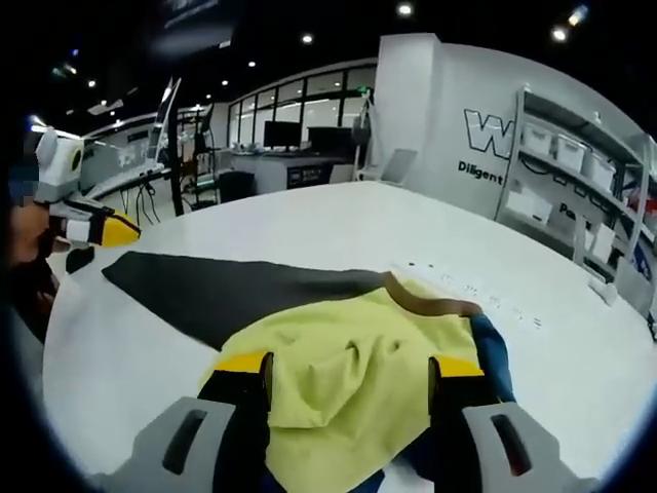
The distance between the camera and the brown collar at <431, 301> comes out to 8.3 in.
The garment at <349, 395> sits 4.0 in from the camera.
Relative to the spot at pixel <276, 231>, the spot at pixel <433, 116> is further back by 59.0 in.
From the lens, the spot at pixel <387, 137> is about 84.5 in away.
